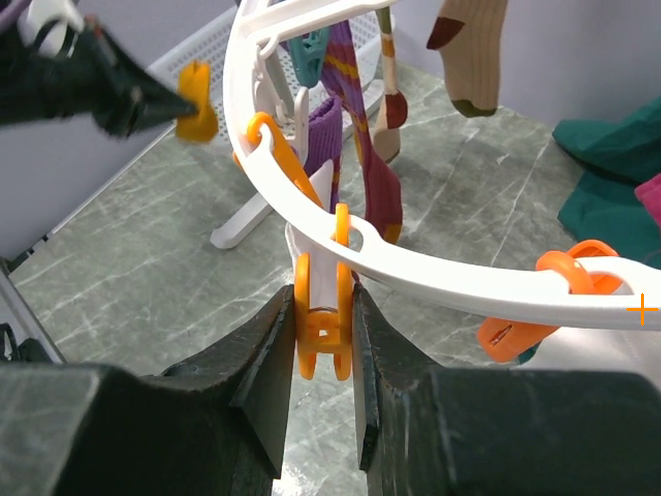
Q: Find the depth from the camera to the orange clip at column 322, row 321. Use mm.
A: 134 mm
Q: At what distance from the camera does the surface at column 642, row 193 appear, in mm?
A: 350 mm
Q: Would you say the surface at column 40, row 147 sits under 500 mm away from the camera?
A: No
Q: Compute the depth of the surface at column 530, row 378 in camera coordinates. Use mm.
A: 34 mm
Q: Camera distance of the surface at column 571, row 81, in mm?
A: 522 mm
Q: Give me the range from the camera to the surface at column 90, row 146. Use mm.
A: 689 mm
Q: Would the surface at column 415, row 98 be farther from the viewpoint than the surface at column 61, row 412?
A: Yes
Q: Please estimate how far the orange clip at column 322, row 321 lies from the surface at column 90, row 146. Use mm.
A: 723 mm
